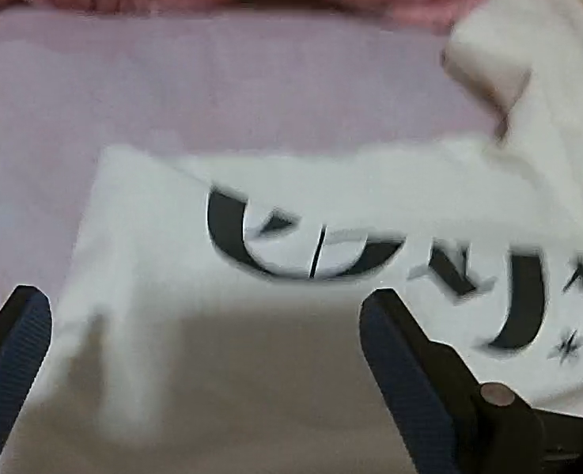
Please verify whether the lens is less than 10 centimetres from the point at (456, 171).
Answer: No
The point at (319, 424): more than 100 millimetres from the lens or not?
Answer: Yes
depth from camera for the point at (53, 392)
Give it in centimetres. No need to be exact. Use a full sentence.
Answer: The range from the camera to the point at (53, 392) is 14 centimetres.
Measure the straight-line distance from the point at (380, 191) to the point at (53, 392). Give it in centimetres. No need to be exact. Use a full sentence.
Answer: Between the point at (380, 191) and the point at (53, 392), the distance is 16 centimetres.
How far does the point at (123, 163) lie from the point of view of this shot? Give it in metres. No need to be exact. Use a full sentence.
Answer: Seen from the camera, the point at (123, 163) lies at a depth of 0.21 metres.
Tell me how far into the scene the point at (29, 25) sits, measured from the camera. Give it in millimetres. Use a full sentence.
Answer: From where the picture was taken, the point at (29, 25) is about 353 millimetres away.
